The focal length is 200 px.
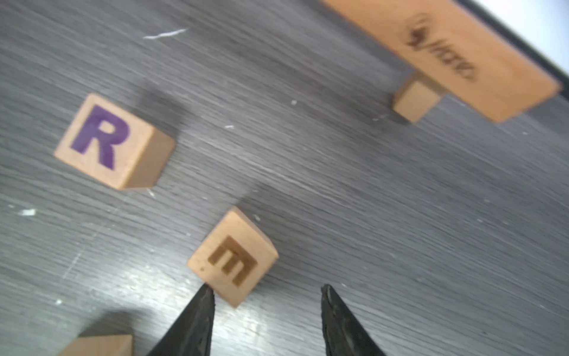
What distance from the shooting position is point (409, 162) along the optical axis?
0.13 meters

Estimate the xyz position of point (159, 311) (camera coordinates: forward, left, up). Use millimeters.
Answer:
(110, 64, -68)

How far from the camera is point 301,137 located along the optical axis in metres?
0.12

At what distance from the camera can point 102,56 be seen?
11.0 cm

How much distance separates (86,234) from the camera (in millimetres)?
107

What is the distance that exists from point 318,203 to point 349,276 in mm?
47

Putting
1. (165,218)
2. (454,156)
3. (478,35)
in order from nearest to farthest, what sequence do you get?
1. (478,35)
2. (165,218)
3. (454,156)

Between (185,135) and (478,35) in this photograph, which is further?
(185,135)

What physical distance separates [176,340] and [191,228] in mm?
54

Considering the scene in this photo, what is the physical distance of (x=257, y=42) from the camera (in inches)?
4.76

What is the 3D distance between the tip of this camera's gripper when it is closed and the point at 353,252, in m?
0.06

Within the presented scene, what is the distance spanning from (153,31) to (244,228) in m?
0.12

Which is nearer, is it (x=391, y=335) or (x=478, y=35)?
(x=478, y=35)

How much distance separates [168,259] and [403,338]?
0.15 meters

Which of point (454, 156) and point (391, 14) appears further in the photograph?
point (454, 156)

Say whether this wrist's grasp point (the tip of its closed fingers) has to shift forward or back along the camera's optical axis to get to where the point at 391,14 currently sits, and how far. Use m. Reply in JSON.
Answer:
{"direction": "back", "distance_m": 0.020}

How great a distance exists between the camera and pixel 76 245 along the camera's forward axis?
0.349 ft

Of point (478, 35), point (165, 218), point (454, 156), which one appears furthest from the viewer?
point (454, 156)

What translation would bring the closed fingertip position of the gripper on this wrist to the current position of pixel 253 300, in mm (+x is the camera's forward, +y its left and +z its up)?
(22, 14, -15)

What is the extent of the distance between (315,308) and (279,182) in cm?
7.5

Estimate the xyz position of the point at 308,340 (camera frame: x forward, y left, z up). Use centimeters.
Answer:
(12.0, -2.0, -9.0)

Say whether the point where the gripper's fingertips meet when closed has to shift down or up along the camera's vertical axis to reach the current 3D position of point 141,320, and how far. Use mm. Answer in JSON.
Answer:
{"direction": "down", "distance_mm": 22}

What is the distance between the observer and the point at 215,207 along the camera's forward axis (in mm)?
115

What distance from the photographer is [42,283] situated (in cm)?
10.4

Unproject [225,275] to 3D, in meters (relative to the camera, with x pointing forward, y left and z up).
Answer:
(0.090, 0.022, -0.040)

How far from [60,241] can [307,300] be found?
0.14m

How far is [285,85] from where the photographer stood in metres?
0.12
